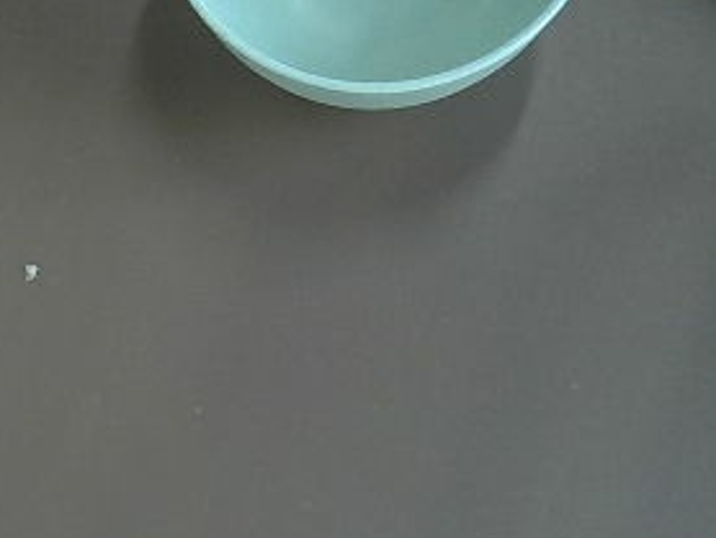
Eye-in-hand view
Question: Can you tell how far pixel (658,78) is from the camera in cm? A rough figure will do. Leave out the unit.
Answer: 42

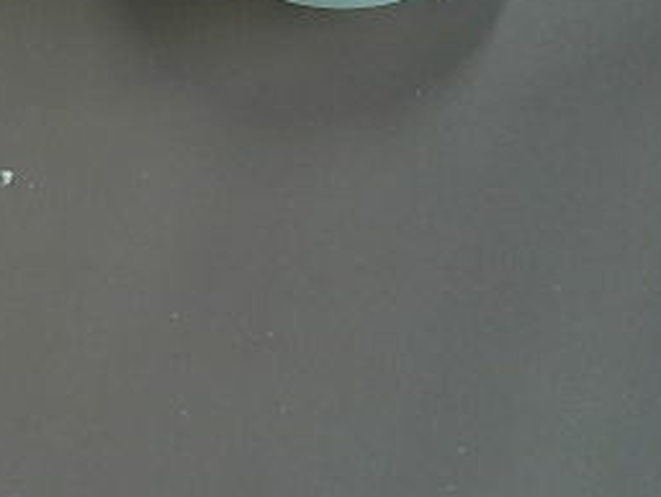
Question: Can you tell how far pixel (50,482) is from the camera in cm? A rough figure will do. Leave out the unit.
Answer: 37

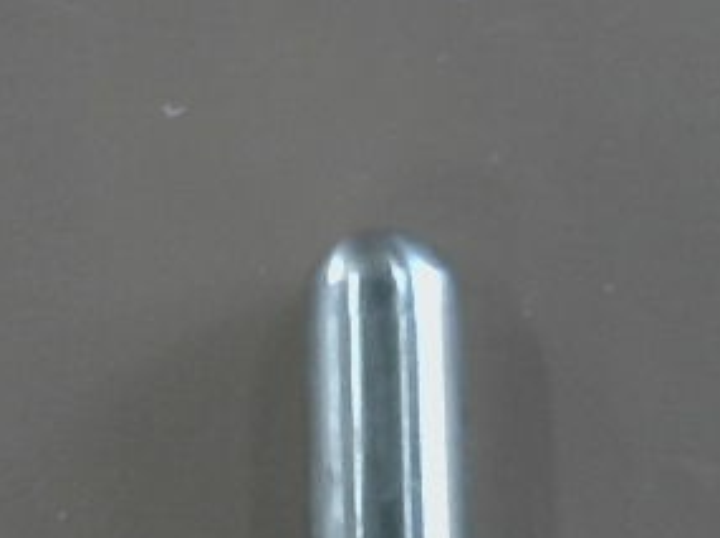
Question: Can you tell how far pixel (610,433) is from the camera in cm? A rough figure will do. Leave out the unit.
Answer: 19

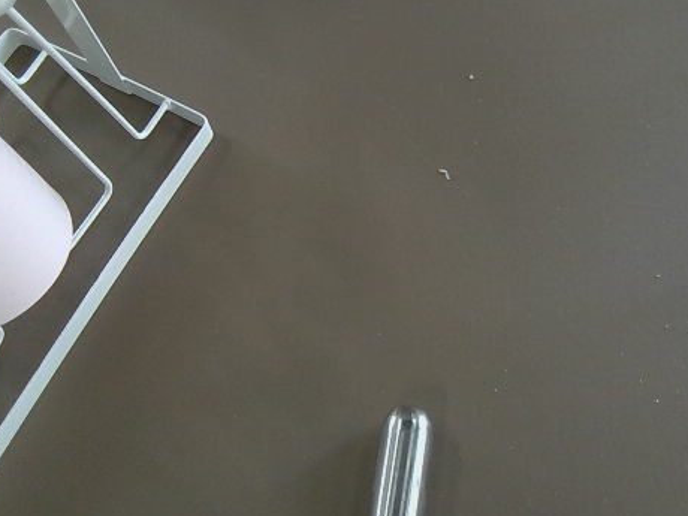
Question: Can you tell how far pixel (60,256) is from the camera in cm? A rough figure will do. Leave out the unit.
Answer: 27

